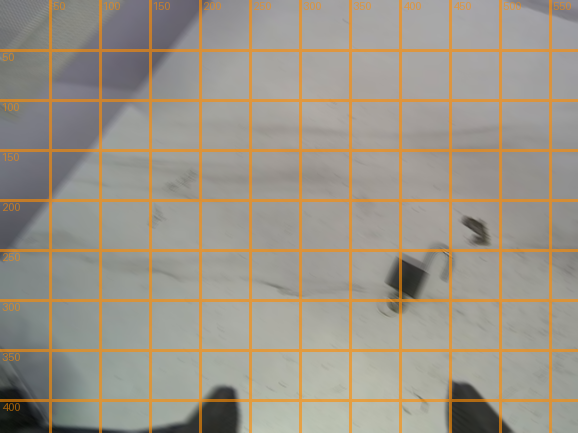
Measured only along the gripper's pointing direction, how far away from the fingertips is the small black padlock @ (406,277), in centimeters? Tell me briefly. About 20.9 centimetres, forward only.
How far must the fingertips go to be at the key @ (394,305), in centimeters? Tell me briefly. I estimate 24.8 centimetres.
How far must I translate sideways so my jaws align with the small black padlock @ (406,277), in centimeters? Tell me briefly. 7.1 centimetres right, more or less.
